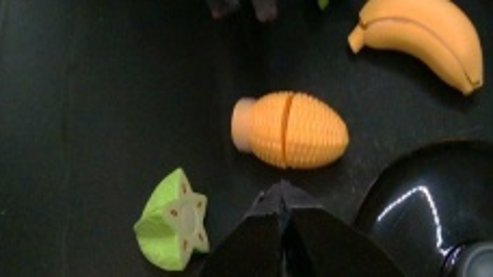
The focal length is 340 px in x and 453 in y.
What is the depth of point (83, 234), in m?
0.261
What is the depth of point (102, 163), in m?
0.278
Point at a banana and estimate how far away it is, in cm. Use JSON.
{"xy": [420, 22], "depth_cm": 22.9}
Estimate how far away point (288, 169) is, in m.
0.241
